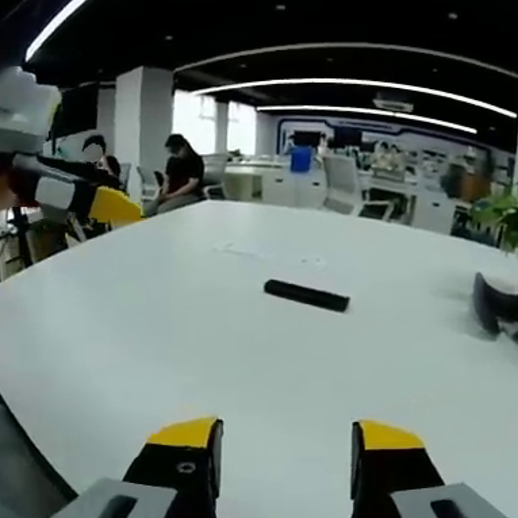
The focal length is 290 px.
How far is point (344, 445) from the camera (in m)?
0.23
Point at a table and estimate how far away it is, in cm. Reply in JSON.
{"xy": [187, 342], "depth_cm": 36.3}
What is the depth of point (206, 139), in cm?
426.0
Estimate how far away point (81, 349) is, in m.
0.32
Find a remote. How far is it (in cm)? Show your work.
Location: (306, 295)
Edge pixels: (264, 285), (348, 306)
Size in pixels = √((348 - 264)² + (306 - 285)²) = 87 px
True size ≈ 15.1 cm
Distance = focal length · true size / size in pixels = 290 · 15.1 / 87 = 50.3 cm
